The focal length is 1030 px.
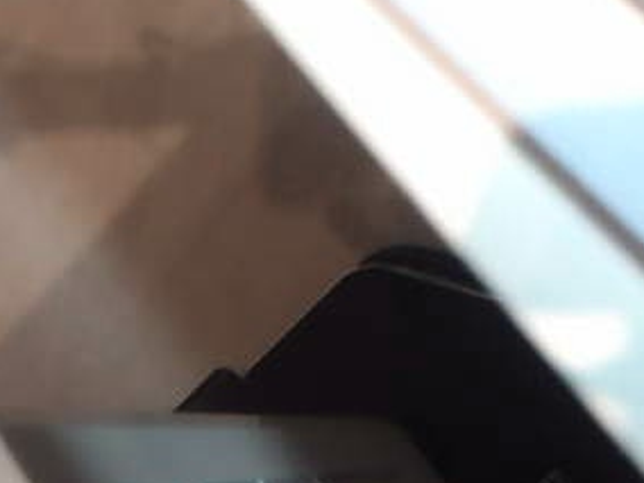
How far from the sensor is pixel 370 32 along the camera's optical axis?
0.147 m

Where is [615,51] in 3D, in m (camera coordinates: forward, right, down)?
(0.128, 0.037, -0.024)

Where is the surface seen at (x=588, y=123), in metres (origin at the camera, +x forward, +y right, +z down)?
(0.128, 0.033, -0.015)

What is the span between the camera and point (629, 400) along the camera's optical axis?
0.124m

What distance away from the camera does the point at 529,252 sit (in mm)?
133

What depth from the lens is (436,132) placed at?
141 mm

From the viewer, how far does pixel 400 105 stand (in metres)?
0.144

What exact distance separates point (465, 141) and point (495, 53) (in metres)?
0.012

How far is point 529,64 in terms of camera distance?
132mm

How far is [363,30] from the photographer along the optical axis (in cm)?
14.8

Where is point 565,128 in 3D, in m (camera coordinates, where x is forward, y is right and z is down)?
(0.129, 0.031, -0.014)

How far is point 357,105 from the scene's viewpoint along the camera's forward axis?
0.147 m

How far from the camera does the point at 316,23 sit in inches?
5.97

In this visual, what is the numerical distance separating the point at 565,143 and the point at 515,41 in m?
0.015
